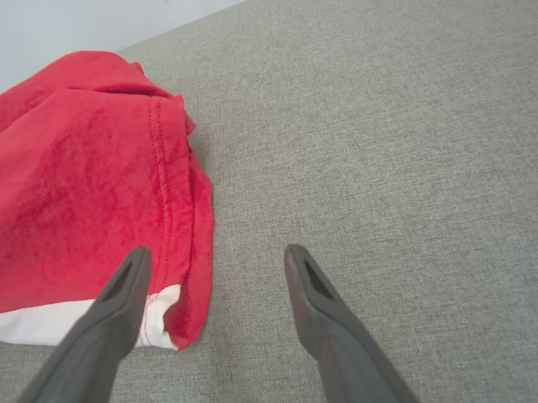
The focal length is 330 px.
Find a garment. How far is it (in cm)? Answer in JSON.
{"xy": [64, 183], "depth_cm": 18.6}
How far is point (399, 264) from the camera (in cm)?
15.3
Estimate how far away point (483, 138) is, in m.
0.169
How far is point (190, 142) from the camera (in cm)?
23.3
